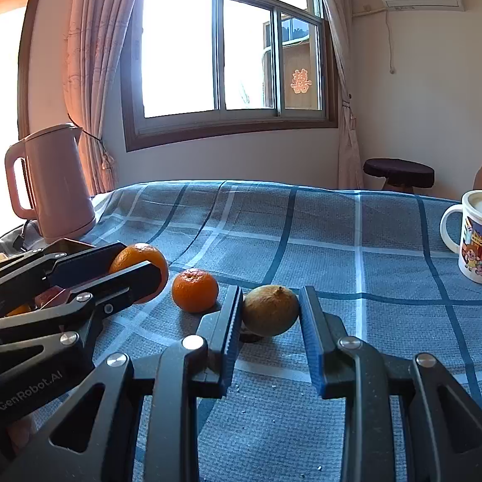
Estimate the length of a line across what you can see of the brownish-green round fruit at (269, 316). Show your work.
Real size ≈ 2.4 cm
Edge pixels: (269, 336), (271, 284)
Size in the image = √((271 - 269)² + (336 - 284)²) = 52 px
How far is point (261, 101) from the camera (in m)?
1.706
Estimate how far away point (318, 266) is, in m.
0.311
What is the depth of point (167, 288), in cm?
27.2
